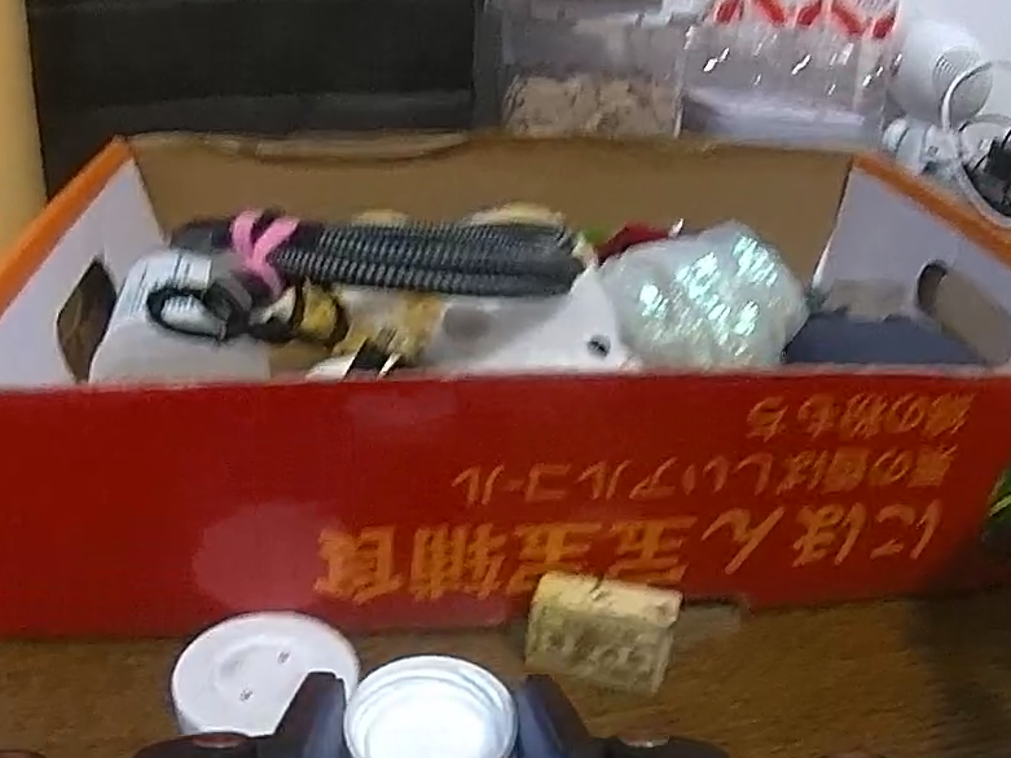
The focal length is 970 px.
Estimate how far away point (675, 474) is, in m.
0.206
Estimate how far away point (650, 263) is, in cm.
29.0
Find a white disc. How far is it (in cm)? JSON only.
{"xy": [260, 671], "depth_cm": 20.2}
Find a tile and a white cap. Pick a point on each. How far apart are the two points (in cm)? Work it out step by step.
Tile: at (603, 639), depth ~ 20.8 cm
White cap: at (431, 736), depth ~ 14.8 cm
Gap in the image plane ~ 3.8 cm
Depth gap = 20.8 - 14.8 = 6.0 cm
Total distance = sqrt(gap in the image plane**2 + depth gap**2) = sqrt(3.8**2 + 6.0**2) = 7.1 cm
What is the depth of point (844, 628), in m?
0.229
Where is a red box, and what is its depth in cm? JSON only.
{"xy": [183, 501], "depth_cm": 19.9}
